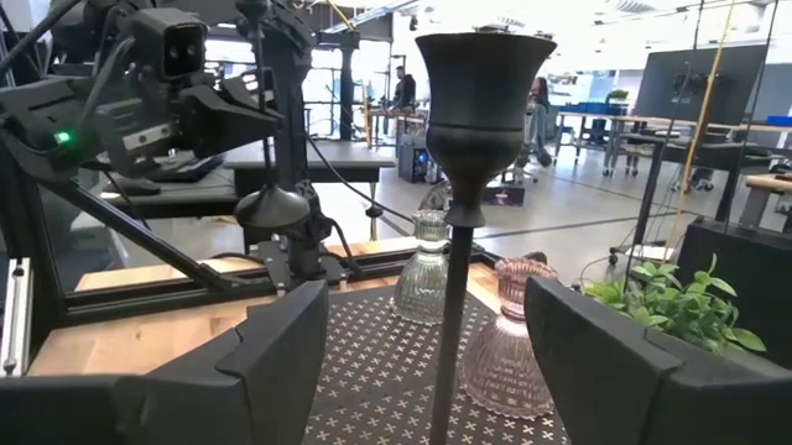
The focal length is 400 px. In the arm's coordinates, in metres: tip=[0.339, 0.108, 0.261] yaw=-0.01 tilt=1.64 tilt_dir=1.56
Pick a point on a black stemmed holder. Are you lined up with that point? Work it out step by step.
Black stemmed holder: at (483, 66)
Spot straight below the gripper: (429, 295)
Gap right in the image: about 0.008 m
Gap up in the image: about -0.006 m (as if seen from straight overhead; perspective puts the point's pixel above the landing spot)
Image right, in the arm's axes = (cos(yaw), sin(yaw)) = (cos(-0.01), sin(-0.01)) = (1.000, -0.010)
Image up, in the arm's axes = (-sin(yaw), cos(yaw)) = (0.010, 1.000)
Move = gap right * image right + gap up * image up = 0.008 * (1.000, -0.010) + (-0.006) * (0.010, 1.000) = (0.008, -0.006) m
Goal = tip + move = (0.339, 0.108) + (0.008, -0.006) = (0.347, 0.102) m
Distance to move = sqrt(0.008^2 + (-0.006)^2) = 0.010 m
Lined up (within 0.02 m)? 0.010 < 0.02, so yes
